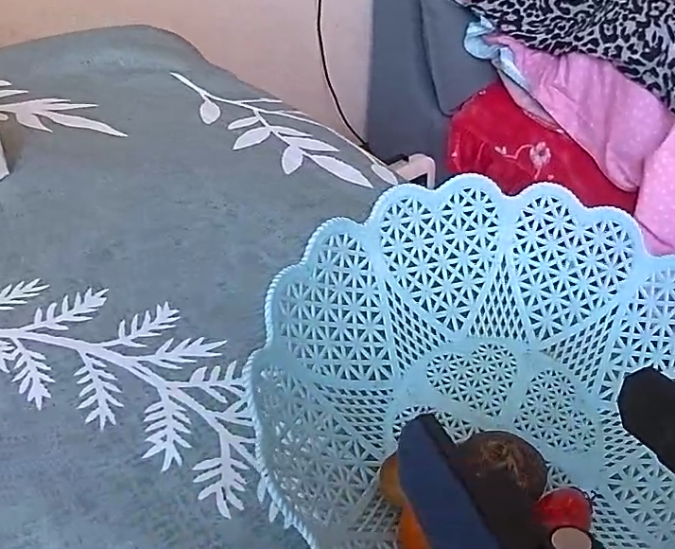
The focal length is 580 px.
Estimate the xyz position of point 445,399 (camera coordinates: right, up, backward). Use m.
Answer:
(0.051, -0.056, -0.259)

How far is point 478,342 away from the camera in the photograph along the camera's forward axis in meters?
0.28

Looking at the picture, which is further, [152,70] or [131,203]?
[152,70]

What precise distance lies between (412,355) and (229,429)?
0.09 m

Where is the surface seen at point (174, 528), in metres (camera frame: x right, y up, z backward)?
(-0.058, -0.098, -0.202)

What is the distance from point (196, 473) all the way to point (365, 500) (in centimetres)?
6.9

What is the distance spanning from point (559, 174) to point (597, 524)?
120.8 centimetres

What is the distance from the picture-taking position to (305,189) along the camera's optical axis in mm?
371

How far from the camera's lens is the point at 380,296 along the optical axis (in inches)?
10.84

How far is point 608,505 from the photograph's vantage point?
0.22 metres

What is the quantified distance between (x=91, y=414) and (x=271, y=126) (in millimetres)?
272

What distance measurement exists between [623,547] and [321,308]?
16.7 cm

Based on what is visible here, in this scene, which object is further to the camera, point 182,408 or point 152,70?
point 152,70

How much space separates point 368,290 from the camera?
0.892 feet

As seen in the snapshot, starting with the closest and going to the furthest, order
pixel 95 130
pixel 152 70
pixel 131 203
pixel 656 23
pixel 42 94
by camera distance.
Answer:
pixel 131 203 → pixel 95 130 → pixel 42 94 → pixel 152 70 → pixel 656 23

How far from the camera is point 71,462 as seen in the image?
0.705ft

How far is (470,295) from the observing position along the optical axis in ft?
0.95

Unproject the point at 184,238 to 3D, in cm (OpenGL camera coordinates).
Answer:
(-8.9, 2.1, -33.2)

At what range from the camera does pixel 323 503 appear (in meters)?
0.20

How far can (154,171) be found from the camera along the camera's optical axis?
37.9 cm

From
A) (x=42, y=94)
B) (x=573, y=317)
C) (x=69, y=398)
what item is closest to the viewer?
(x=69, y=398)

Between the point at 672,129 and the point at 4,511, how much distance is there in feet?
4.01

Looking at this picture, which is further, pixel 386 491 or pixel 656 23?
pixel 656 23
